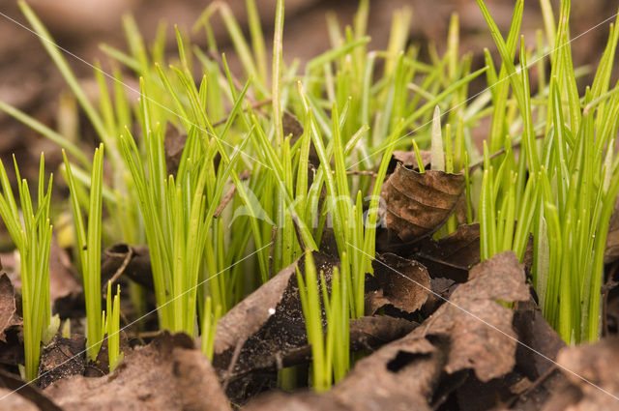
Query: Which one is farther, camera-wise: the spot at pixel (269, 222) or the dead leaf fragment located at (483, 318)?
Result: the spot at pixel (269, 222)
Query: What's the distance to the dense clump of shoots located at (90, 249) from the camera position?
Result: 29.1 centimeters
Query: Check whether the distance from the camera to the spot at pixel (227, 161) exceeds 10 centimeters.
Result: yes
